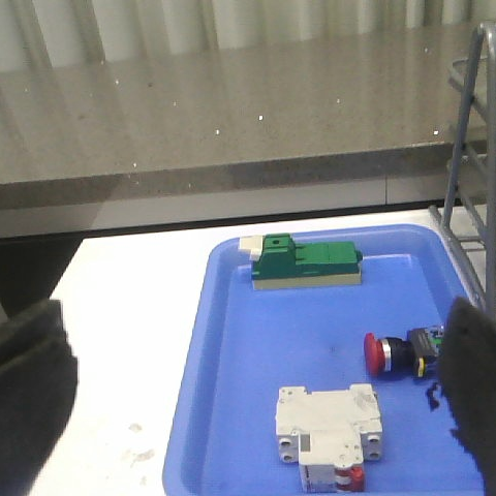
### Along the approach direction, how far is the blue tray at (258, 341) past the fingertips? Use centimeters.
32.5 centimeters ahead.

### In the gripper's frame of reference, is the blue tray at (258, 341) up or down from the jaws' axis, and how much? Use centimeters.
It's 20.4 centimeters down.

